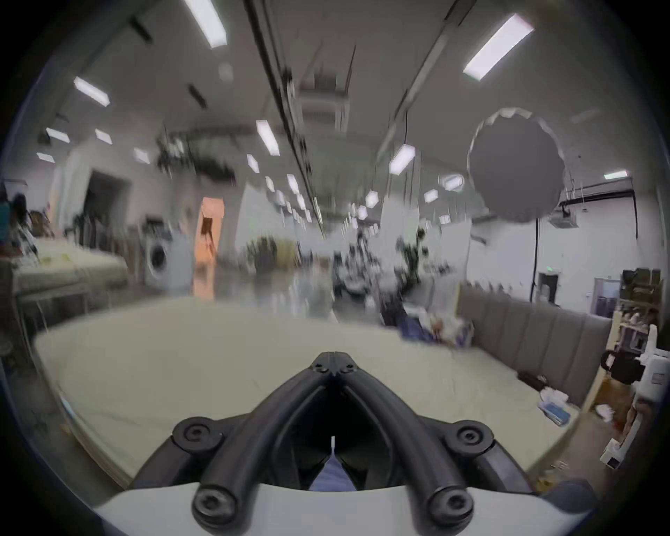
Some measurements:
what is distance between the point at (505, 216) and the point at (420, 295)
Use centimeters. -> 321.0 cm
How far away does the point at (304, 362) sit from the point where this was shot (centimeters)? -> 68.4 cm
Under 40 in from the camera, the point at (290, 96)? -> no
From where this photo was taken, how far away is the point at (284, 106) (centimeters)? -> 306.4 cm
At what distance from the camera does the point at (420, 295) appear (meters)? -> 4.108 m
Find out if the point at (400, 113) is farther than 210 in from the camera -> no
